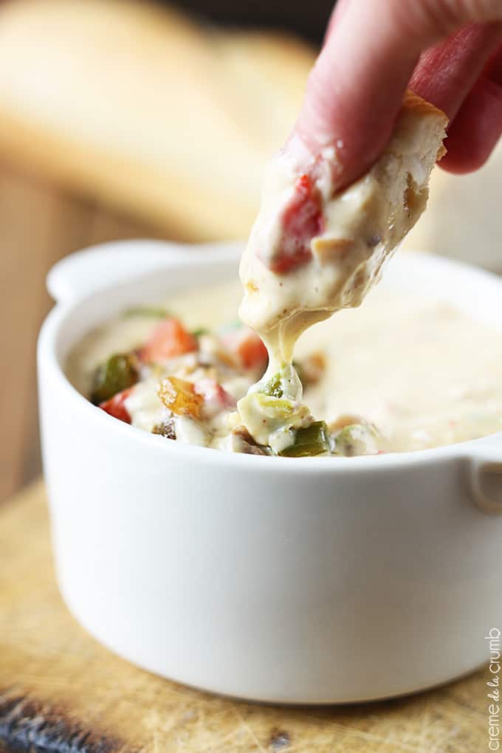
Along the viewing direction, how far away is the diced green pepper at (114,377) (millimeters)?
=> Estimated at 323 millimeters.
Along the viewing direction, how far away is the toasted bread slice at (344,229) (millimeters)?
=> Estimated at 257 millimeters.
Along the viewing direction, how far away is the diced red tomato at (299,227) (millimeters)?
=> Estimated at 257 millimeters.
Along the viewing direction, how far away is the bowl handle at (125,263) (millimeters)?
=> Estimated at 370 millimeters.
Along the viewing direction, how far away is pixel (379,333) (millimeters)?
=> Estimated at 352 millimeters.
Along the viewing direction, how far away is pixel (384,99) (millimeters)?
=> Estimated at 244 millimeters.
